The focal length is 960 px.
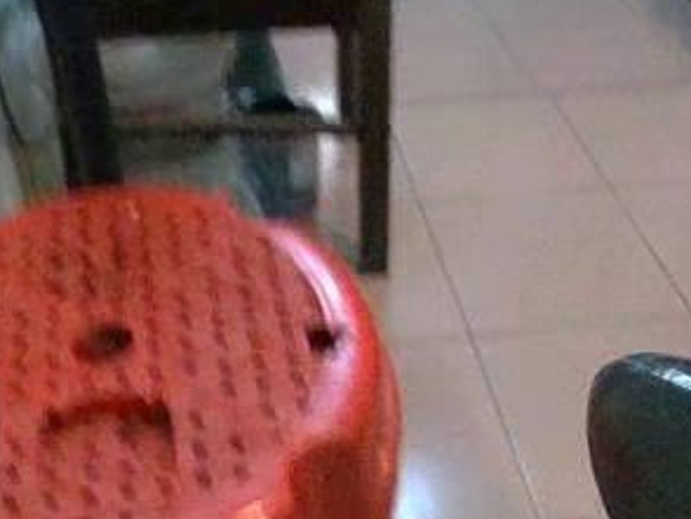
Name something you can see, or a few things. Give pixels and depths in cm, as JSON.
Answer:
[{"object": "stool", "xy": [149, 381], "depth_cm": 47.7}]

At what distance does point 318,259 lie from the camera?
0.555 metres

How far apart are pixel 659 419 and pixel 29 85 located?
843mm

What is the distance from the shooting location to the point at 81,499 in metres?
0.420

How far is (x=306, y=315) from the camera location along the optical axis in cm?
51.7

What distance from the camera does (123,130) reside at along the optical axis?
1093 millimetres

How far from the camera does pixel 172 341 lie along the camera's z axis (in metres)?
0.498

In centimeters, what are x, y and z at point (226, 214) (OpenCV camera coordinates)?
(-7.3, -2.7, 58.2)

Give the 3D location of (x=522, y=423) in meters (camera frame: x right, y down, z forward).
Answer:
(0.185, 0.175, 1.033)

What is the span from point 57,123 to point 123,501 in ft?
1.763

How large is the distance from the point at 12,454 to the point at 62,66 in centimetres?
43.1

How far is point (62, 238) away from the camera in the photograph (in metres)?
0.564

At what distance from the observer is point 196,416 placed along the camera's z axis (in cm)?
46.1

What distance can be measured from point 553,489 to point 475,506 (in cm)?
8.1

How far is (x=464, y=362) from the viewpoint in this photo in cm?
109.9
